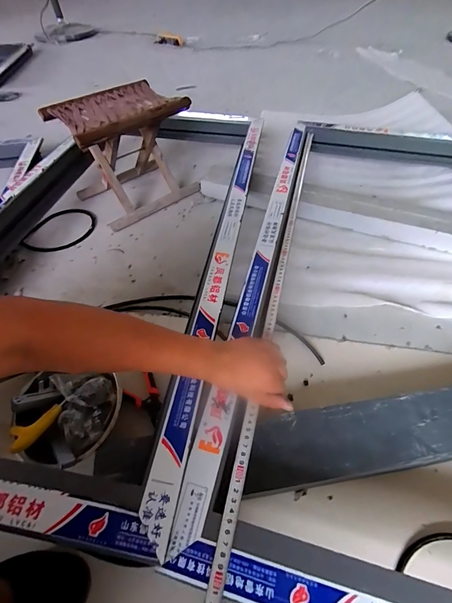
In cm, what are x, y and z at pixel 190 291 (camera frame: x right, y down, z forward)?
(-8.4, -2.4, 72.2)

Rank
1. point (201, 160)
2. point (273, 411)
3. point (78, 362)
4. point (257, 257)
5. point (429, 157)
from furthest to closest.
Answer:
point (201, 160), point (429, 157), point (257, 257), point (273, 411), point (78, 362)

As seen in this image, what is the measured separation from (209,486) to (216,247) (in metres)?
0.421

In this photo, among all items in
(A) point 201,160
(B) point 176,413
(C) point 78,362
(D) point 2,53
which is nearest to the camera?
(C) point 78,362

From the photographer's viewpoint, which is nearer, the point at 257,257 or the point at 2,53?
the point at 257,257

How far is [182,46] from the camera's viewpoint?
2.136 m

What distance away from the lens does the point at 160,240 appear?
2.821 feet

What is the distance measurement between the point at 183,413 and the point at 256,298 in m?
0.237

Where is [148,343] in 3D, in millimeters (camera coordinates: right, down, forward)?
(-89, 47, 349)

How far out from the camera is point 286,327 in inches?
25.59

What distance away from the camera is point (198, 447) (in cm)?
39.1

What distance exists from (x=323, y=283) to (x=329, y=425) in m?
0.364

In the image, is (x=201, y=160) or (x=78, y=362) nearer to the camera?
(x=78, y=362)

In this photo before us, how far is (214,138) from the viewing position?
1089 millimetres

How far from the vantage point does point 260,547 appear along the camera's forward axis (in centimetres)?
32.8

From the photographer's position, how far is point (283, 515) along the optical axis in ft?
1.498

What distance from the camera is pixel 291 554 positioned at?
325mm

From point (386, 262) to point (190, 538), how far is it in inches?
28.45

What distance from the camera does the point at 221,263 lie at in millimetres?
595

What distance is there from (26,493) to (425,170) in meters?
1.270

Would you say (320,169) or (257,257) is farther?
(320,169)

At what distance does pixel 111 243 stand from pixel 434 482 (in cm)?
86.2

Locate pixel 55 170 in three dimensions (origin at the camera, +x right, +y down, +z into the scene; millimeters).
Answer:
(-478, -367, 858)
